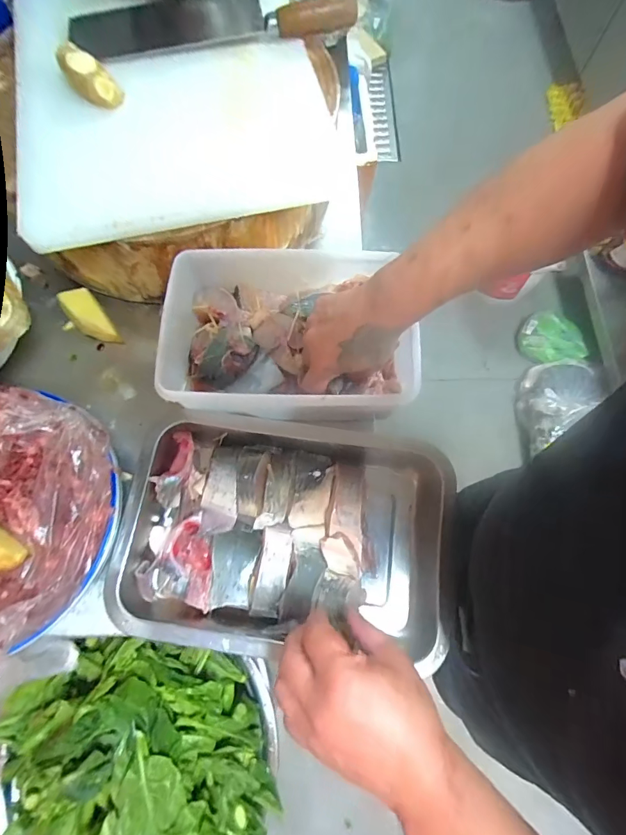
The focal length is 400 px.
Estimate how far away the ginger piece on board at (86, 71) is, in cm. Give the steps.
Opposite edges: (63, 44), (114, 109)
Actual size ≈ 8.5 cm
Size in pixels = √((114 − 63)² + (109 − 44)²) = 83 px
Distance from the camera = focal length × actual size ÷ size in pixels = 400 × 8.5 ÷ 83 = 41.0 cm
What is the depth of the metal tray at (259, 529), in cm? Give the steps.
Opposite edges: (111, 555), (442, 555)
Actual size ≈ 33.1 cm
Size in pixels = 442 − 111 = 331 px
Distance from the camera = focal length × actual size ÷ size in pixels = 400 × 33.1 ÷ 331 = 40.0 cm
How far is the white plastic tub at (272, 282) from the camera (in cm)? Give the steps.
Opposite edges: (158, 333), (420, 343)
Actual size ≈ 28.2 cm
Size in pixels = √((420 − 158)² + (343 − 333)²) = 262 px
Distance from the camera = focal length × actual size ÷ size in pixels = 400 × 28.2 ÷ 262 = 43.1 cm
